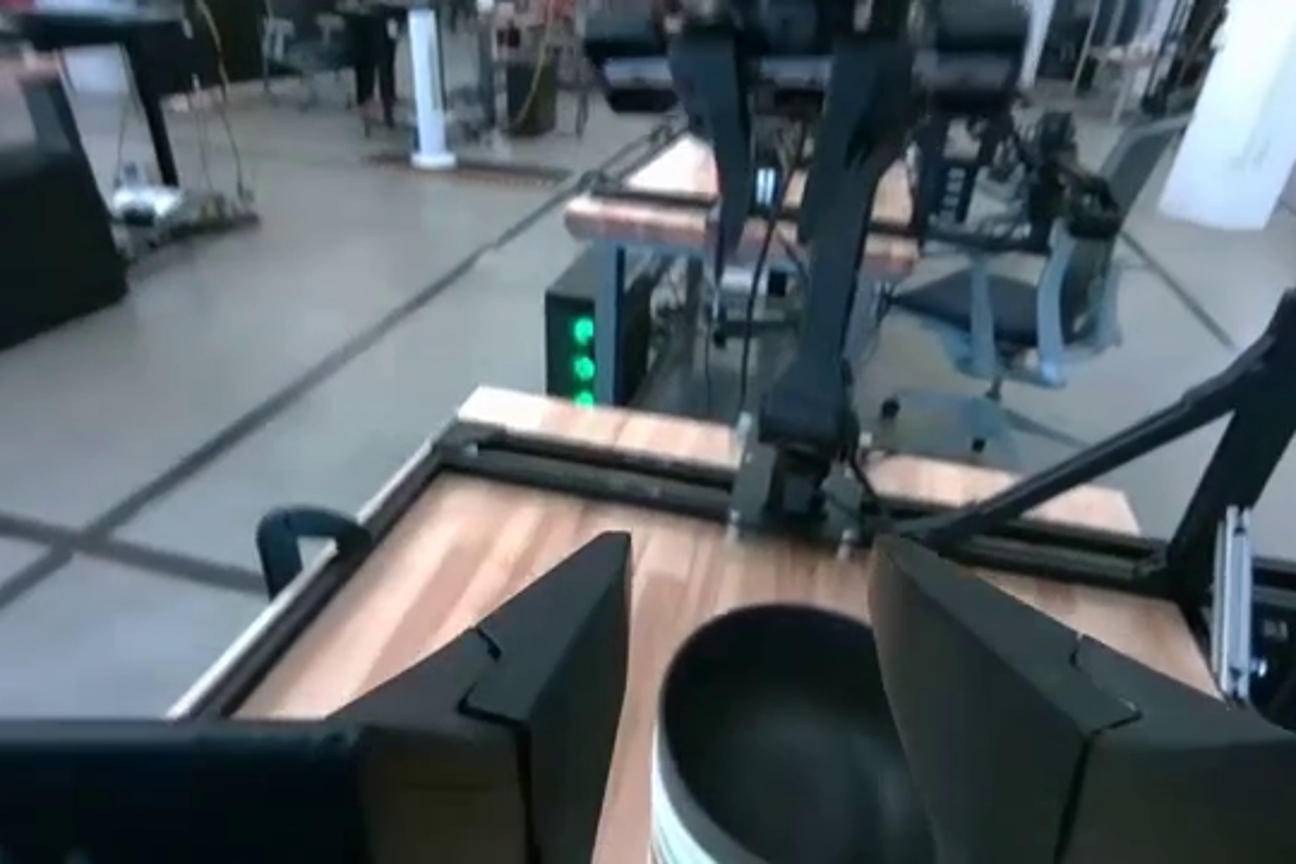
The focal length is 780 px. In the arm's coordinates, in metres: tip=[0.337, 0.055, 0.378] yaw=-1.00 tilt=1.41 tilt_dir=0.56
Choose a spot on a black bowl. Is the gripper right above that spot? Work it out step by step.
Black bowl: at (788, 783)
Spot straight below the gripper: below the picture
Error right in the picture ≈ 0.054 m
Error up in the picture ≈ 0.163 m
Picture right, in the arm's axes = (cos(yaw), sin(yaw)) = (cos(-1.00), sin(-1.00)) = (0.540, -0.841)
Picture up, in the arm's axes = (-sin(yaw), cos(yaw)) = (0.841, 0.540)
Move = error right × picture right + error up × picture up = 0.054 × (0.540, -0.841) + 0.163 × (0.841, 0.540) = (0.166, 0.043) m
New position = tip + move = (0.337, 0.055) + (0.166, 0.043) = (0.503, 0.098) m
Length of the move = √(0.166² + 0.043²) = 0.171 m
Lined up (within 0.02 m)? 0.171 ≥ 0.02, so no
